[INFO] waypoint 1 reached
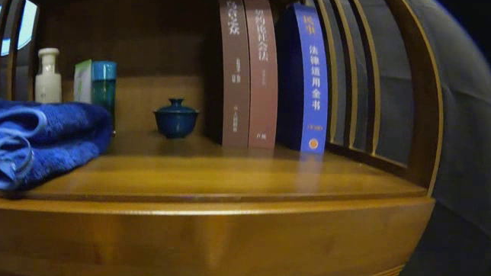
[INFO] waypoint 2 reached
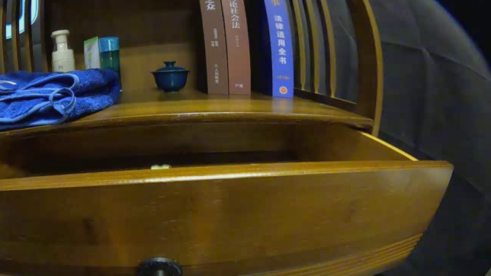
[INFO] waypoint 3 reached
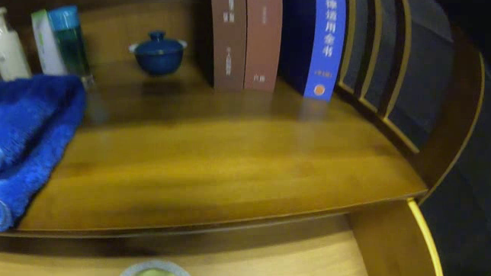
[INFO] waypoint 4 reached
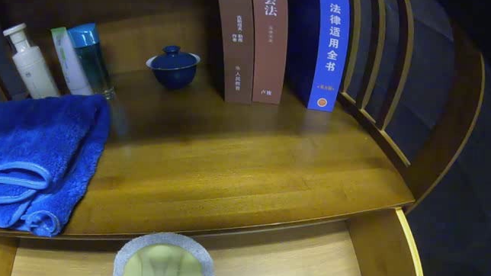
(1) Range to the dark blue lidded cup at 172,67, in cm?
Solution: Its depth is about 31.0 cm.
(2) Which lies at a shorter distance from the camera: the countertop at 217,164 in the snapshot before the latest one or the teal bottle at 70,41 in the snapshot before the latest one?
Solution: Pretty sure it's the countertop.
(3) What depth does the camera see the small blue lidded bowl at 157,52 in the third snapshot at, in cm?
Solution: Depth: 27.3 cm.
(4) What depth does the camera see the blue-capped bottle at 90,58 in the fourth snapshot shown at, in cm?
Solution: Roughly 27.3 cm.
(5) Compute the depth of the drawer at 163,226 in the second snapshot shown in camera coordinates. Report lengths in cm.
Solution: Approximately 11.8 cm.
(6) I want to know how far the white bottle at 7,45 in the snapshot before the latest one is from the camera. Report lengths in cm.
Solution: The depth is 19.2 cm.
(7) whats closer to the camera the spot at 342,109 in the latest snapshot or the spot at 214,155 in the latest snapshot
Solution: The spot at 214,155 in the latest snapshot is in front.
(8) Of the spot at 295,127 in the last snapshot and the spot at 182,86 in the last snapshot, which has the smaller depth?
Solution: The spot at 295,127 in the last snapshot.
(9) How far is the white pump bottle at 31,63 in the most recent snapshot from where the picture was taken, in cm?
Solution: 24.0 cm or so.
